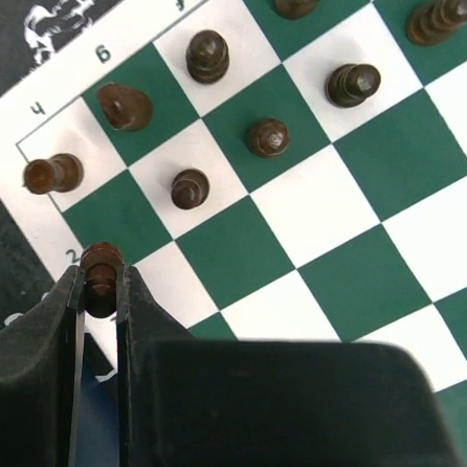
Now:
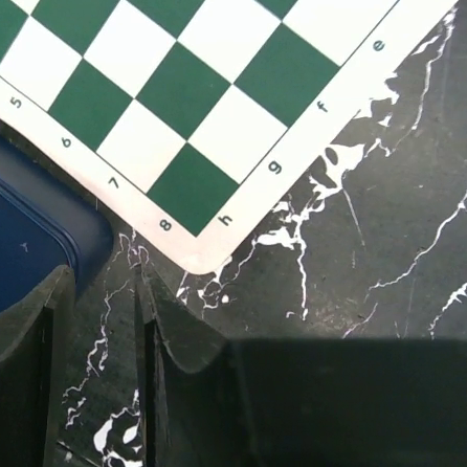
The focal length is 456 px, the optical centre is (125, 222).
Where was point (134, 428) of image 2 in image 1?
out of view
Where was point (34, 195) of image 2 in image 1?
out of view
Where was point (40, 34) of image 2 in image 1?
hidden
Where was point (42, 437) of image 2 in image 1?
on the gripper
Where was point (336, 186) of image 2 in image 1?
out of view
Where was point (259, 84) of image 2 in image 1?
out of view
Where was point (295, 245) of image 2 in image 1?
out of view
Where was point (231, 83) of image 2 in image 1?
out of view
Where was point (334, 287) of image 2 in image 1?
out of view
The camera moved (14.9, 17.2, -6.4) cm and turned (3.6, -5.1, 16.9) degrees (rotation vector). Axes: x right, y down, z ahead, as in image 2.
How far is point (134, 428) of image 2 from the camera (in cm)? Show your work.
Same point in image 1: out of view, so can't triangulate
Depth ≈ 28.6 cm
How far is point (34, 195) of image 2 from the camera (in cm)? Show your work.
Same point in image 1: out of view, so can't triangulate
Depth ≈ 22.6 cm
